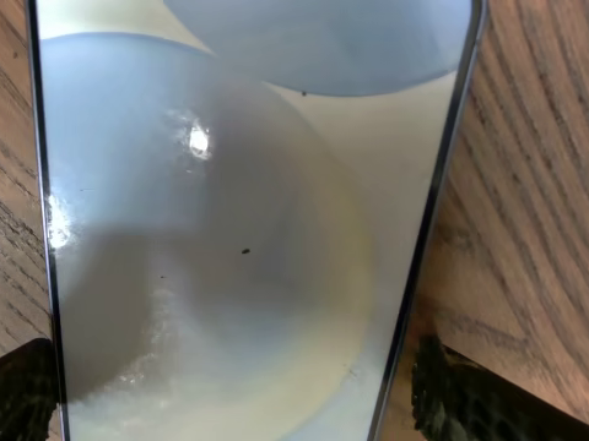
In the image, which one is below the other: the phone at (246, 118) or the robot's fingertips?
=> The robot's fingertips
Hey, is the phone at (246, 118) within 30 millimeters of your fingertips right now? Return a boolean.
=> False
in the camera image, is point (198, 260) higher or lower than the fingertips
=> Higher
